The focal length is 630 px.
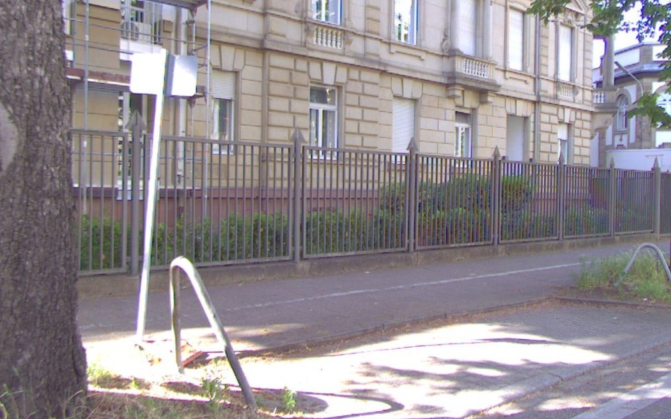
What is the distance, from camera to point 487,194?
14480 millimetres

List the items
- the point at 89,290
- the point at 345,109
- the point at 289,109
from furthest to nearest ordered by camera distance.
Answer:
the point at 345,109, the point at 289,109, the point at 89,290

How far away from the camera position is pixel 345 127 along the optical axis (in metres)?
17.8

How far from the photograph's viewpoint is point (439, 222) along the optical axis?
12387 millimetres

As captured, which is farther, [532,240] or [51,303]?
[532,240]

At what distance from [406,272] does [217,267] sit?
3051 mm

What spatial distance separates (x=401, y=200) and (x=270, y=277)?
4.08 meters

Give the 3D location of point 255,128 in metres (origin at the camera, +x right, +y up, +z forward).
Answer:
(-2.01, 1.98, 16.11)

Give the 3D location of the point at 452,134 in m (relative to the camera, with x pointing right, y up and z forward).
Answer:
(3.91, 2.41, 20.91)

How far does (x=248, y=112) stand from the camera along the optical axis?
1596 centimetres

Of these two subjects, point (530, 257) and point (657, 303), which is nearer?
point (657, 303)

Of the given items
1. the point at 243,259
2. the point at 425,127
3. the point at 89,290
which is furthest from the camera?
the point at 425,127

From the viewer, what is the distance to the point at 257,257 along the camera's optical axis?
9.43 meters

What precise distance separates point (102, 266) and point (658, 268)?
26.9 ft

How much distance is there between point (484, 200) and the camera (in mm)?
14403

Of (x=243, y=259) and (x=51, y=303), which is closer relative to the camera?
(x=51, y=303)

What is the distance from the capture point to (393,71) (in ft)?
62.5

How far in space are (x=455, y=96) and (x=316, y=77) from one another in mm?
6013

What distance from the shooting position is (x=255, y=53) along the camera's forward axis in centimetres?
1606

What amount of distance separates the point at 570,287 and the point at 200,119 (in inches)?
372

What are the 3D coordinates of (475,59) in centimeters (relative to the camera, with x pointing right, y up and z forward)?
(474, 488, 2101)

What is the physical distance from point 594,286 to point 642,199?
978 centimetres

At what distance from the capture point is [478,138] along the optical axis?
71.9 feet
